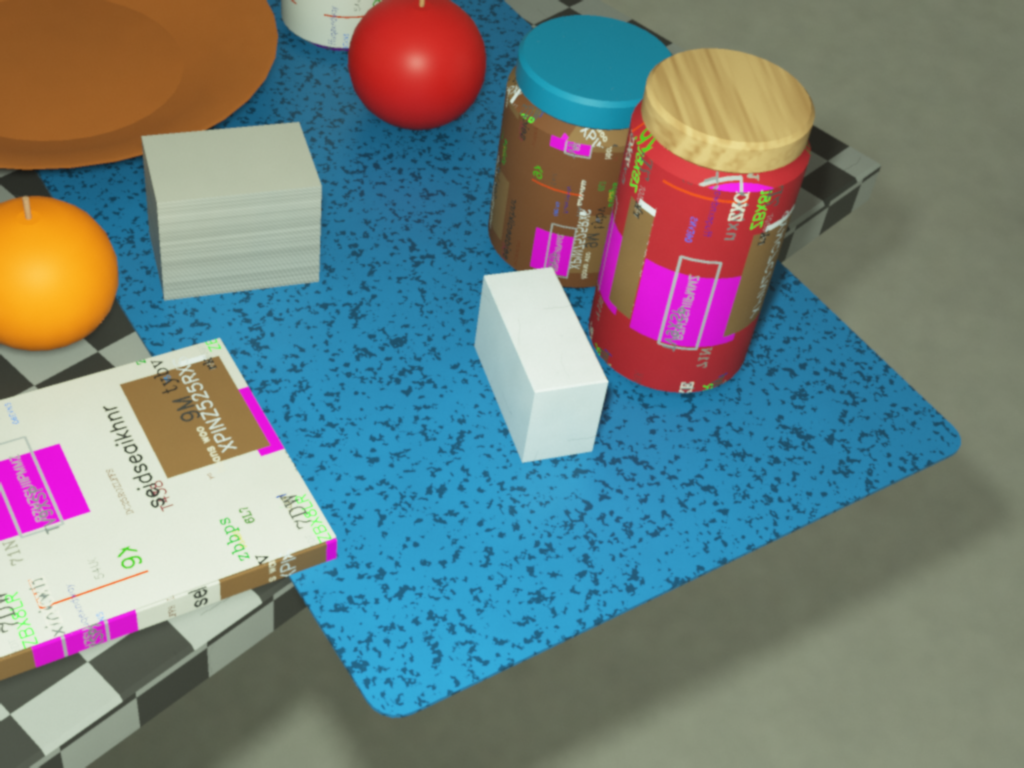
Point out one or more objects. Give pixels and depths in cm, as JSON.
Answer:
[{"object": "jar", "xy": [699, 217], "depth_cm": 57.7}]

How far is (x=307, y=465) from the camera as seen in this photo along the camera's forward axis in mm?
600

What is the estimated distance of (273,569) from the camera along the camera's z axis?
552 mm

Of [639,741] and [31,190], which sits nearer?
[31,190]

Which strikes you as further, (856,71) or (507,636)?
(856,71)

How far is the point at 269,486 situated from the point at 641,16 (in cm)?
191.2

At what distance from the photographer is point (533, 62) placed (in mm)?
633

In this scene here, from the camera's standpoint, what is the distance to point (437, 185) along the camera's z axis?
739 millimetres

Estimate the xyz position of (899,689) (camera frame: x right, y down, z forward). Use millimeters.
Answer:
(398, 314, 1492)

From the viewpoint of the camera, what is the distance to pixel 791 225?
29.72 inches

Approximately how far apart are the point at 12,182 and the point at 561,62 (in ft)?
0.909

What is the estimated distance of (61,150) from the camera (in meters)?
0.710

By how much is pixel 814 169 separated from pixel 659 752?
77.9 cm

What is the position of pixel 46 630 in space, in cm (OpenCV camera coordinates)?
(-16.6, 8.8, 51.7)

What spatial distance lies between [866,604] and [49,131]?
3.608 feet

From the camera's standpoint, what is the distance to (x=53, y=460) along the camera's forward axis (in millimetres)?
571

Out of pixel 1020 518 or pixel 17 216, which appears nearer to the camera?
pixel 17 216

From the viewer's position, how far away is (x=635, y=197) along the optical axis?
1.943 feet
